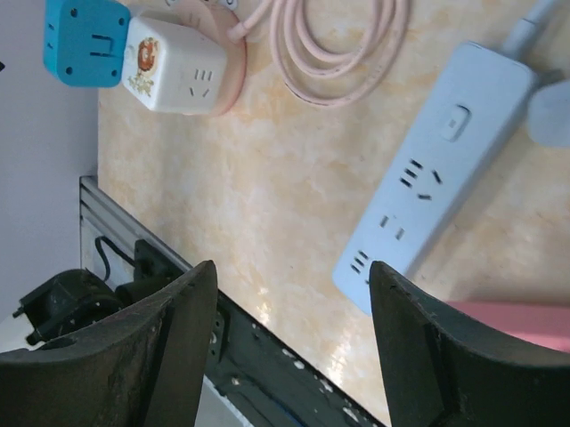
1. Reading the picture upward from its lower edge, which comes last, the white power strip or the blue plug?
The blue plug.
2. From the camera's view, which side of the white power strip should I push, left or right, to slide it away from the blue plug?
Left.
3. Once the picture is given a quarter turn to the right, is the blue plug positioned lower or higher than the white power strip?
Higher.
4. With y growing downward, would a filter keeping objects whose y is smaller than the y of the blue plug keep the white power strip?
No.
